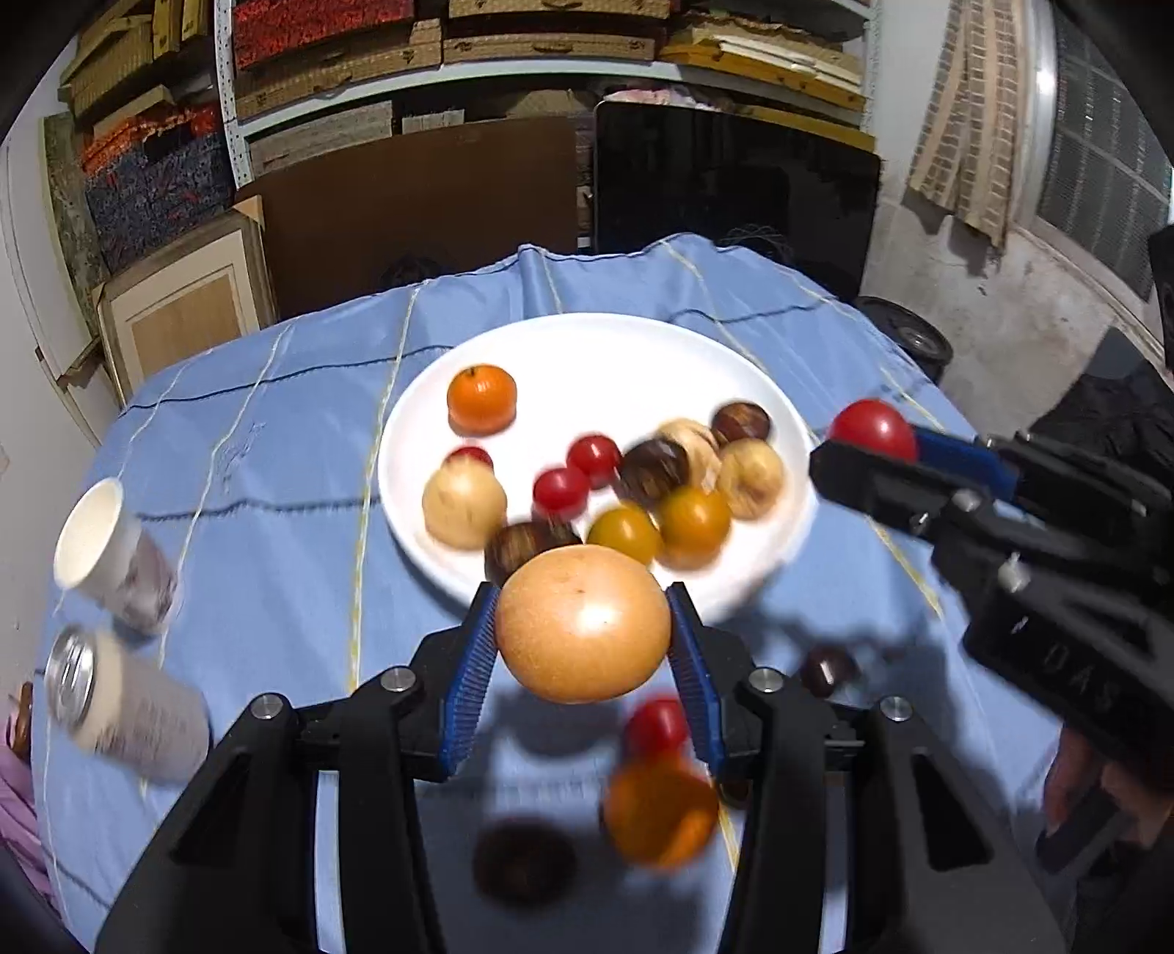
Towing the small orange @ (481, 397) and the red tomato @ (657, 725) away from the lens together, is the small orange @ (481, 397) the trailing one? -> no
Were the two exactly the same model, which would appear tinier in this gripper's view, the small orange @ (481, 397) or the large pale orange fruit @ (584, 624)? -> the small orange
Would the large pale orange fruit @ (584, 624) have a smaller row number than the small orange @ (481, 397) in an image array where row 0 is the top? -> no
